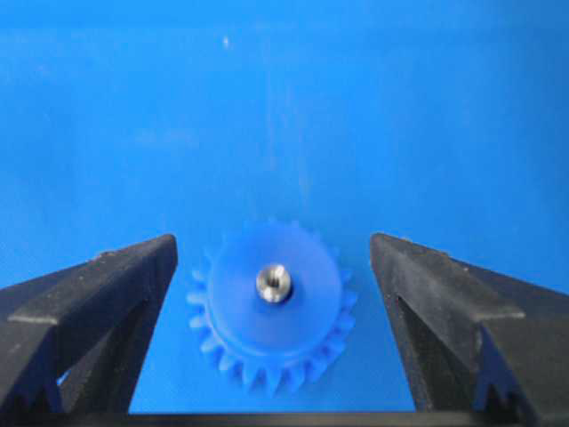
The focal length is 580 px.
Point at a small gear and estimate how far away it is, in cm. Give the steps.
Position in the image: (271, 300)
Opposite edges: (216, 362), (331, 253)
Size in pixels = sqrt((331 - 216)**2 + (362 - 253)**2) = 158 px
True size ~ 6.1 cm
Depth = focal length * true size / size in pixels = 580 * 6.1 / 158 = 22.4 cm
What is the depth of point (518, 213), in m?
0.28
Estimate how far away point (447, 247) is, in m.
0.27
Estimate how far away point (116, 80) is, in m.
0.29
